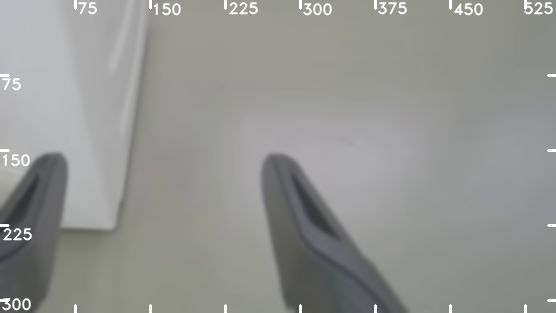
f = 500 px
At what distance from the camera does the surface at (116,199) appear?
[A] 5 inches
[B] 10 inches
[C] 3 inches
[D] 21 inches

[D] 21 inches

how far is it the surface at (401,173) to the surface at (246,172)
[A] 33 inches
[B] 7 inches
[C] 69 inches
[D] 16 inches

[B] 7 inches

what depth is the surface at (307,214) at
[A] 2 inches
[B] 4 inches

[B] 4 inches

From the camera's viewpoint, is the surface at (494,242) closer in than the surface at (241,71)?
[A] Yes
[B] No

[A] Yes

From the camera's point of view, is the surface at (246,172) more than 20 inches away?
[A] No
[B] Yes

[B] Yes

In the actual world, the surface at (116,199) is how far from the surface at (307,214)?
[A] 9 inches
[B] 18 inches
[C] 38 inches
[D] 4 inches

[B] 18 inches

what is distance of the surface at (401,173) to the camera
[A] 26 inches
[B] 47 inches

[A] 26 inches

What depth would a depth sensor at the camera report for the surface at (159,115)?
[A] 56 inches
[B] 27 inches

[B] 27 inches

